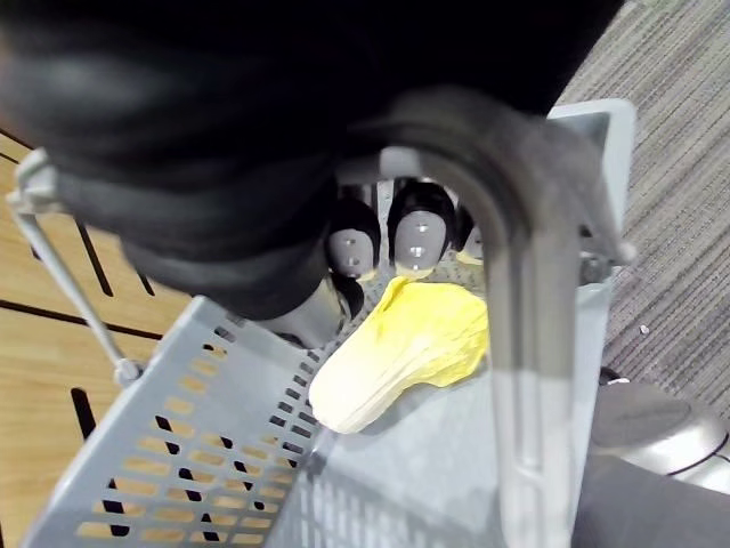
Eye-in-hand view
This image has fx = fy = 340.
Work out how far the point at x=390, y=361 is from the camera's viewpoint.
It's roughly 0.28 m from the lens.
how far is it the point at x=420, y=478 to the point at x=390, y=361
roughly 0.10 m
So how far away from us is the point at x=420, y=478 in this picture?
Looks like 0.28 m.
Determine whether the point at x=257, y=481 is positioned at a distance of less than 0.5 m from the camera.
Yes.
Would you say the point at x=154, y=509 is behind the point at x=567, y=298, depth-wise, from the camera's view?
Yes.
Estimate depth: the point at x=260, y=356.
0.28 m, roughly.
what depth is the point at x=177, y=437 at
Somewhere near 0.23 m.
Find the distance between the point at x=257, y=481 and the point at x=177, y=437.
Just about 0.09 m.
